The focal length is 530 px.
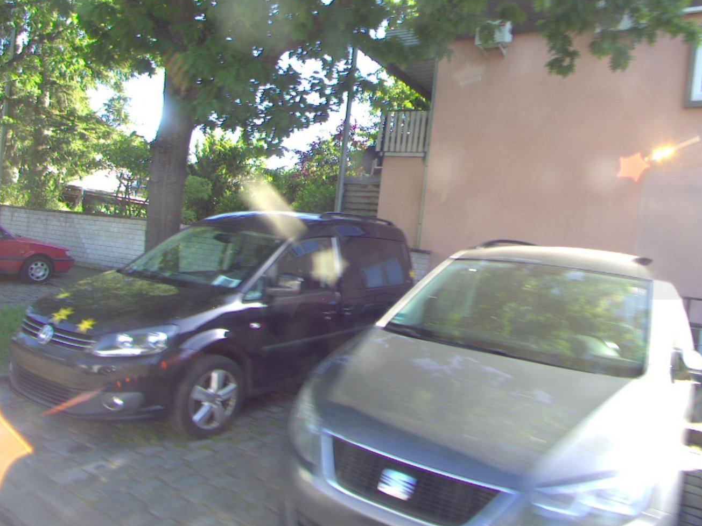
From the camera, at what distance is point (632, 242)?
9.97 meters

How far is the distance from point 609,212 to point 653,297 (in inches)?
317

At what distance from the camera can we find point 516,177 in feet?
37.0

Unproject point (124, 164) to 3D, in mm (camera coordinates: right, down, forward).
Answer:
(-6236, -2637, 15279)

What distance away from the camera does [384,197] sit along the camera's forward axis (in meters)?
13.4

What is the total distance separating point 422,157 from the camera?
1285 centimetres

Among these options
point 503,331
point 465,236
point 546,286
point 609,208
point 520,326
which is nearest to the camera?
point 546,286

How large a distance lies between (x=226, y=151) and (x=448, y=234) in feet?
69.0

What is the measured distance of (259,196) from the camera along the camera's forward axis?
2902 centimetres

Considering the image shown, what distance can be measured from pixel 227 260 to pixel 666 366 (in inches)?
183

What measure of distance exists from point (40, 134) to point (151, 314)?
16392 millimetres

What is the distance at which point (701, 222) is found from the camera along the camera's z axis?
31.3 ft

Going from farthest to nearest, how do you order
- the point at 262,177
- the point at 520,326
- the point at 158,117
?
the point at 262,177
the point at 158,117
the point at 520,326

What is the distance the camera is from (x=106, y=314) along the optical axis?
3.97m

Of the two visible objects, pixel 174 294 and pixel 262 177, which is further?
pixel 262 177

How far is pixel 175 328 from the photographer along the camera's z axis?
3846mm

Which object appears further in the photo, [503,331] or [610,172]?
[610,172]

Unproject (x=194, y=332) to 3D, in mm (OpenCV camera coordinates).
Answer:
(-1129, 483, 3945)

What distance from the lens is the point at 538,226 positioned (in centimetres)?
1099

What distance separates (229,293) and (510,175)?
852 centimetres

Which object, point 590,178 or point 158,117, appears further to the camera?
point 590,178

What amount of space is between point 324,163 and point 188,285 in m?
21.6

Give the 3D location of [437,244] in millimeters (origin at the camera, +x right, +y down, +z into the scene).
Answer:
(2031, -406, 12275)
